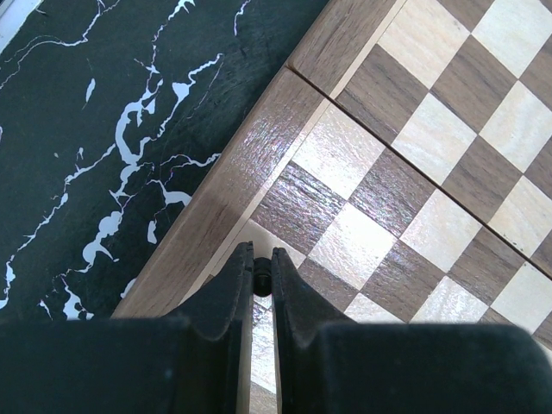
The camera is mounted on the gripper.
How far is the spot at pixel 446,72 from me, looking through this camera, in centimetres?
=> Approximately 15.9 centimetres.
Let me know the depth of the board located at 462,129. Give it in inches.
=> Approximately 6.5 inches.
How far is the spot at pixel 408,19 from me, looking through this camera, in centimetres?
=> Approximately 15.3 centimetres.
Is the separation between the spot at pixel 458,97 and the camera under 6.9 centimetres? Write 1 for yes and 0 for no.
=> 0
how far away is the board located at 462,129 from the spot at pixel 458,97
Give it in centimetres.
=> Approximately 1.4 centimetres.
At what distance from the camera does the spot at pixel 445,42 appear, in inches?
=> Approximately 6.2 inches.
